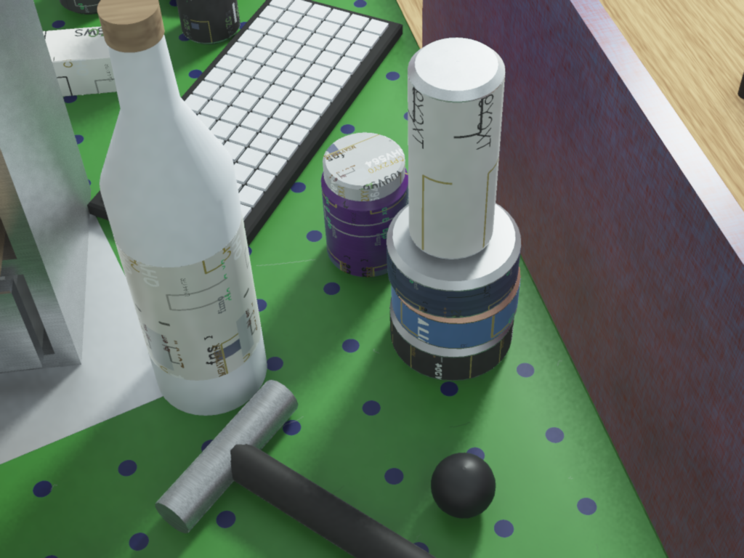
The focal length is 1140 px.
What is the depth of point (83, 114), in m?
0.97
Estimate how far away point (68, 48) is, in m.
0.96
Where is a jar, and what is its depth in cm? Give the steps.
Pixel: (362, 200)
Opposite edges: (364, 133), (364, 276)
Apparent span = 276 − 133 = 143 px
Real span ≈ 10.4 cm
Depth = focal length × real span / apparent span = 1140 × 10.4 / 143 = 82.9 cm
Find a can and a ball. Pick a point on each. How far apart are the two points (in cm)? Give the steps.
Can: pixel (453, 145), depth ≈ 62.9 cm
Ball: pixel (463, 485), depth ≈ 67.9 cm
Gap in the image plane ≈ 19.7 cm
Depth gap = 67.9 − 62.9 = 5.0 cm
Straight-line distance = √(gap in the image plane² + depth gap²) = √(19.7² + 5.0²) = 20.3 cm
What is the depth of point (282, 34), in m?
1.00
